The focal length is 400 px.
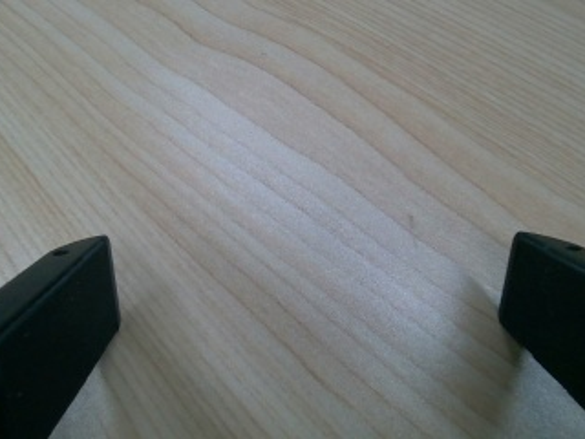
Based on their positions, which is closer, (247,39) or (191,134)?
(191,134)

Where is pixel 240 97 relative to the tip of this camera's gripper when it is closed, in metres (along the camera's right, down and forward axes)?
(-0.020, -0.046, 0.015)

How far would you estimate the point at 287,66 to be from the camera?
0.135 m

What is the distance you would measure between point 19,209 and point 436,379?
0.116m

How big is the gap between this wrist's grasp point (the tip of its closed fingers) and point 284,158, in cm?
2.6

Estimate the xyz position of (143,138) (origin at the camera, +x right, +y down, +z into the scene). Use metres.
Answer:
(-0.045, -0.025, 0.119)

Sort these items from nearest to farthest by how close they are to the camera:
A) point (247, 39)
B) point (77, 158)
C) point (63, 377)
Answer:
point (63, 377)
point (77, 158)
point (247, 39)

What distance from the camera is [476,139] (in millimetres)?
125

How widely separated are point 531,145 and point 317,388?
9.7 centimetres

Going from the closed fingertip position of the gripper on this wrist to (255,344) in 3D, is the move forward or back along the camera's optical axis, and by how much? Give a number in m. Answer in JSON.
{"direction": "back", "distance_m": 0.019}

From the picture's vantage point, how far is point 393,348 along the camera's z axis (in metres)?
0.095

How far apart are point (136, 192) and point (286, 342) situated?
0.058 metres

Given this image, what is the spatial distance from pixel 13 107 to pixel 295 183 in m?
0.094

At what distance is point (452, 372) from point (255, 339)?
0.152ft

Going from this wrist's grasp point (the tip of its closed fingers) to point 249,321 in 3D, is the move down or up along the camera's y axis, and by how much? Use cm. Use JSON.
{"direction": "down", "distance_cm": 1.8}

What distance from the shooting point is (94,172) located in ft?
0.369

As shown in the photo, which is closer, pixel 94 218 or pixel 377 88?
pixel 94 218

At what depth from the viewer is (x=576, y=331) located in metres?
0.070

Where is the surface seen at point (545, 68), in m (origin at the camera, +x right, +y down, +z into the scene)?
(0.087, -0.052, 0.140)

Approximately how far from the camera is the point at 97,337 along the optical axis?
7.3 centimetres

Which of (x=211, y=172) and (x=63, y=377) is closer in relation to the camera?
(x=63, y=377)

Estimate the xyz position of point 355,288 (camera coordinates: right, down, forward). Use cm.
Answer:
(1.6, 1.7, 10.1)

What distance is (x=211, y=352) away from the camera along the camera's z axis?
92mm

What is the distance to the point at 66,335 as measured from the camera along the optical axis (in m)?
0.063

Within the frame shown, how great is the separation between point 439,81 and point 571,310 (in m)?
0.089

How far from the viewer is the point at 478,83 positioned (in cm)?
13.6

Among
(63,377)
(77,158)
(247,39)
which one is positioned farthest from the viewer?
(247,39)
